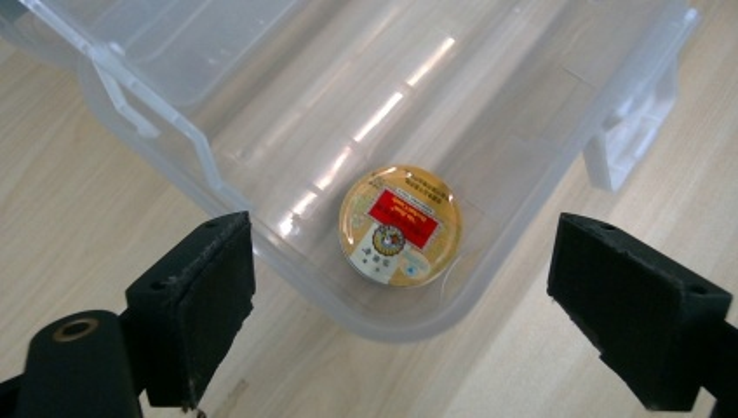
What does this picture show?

It shows a robot gripper's black fingers above a clear plastic box with a small round gold tin inside.

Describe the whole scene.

A clear plastic box sits open on a light wood-grain surface, with a round gold tin near one of its corners. The tin has a red label and some small printing on top. Two black gripper fingers reach in from the left and right sides of the view.

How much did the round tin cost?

I can't tell its price from the photo.

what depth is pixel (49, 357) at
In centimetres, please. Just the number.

5.4

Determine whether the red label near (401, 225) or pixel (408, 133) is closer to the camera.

red label near (401, 225)

